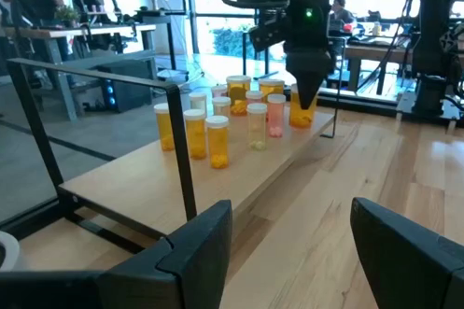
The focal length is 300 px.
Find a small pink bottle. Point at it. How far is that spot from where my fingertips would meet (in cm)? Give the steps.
Where the fingertips would meet: at (291, 212), depth ~ 11.0 cm
Small pink bottle: at (275, 99), depth ~ 45.0 cm
Forward = object depth - fingertip depth = 45.0 - 11.0 = 34.0 cm
Right of the fingertips ~ 0.9 cm
Down from the fingertips ~ -10.9 cm
Straight-line distance = sqrt(forward**2 + right**2 + down**2) = sqrt(34.0**2 + 0.9**2 + (-10.9)**2) = 35.7 cm
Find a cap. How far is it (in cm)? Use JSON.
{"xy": [217, 122], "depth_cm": 36.6}
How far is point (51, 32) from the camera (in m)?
2.74
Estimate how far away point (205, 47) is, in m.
4.11
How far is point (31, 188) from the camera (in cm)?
199.2
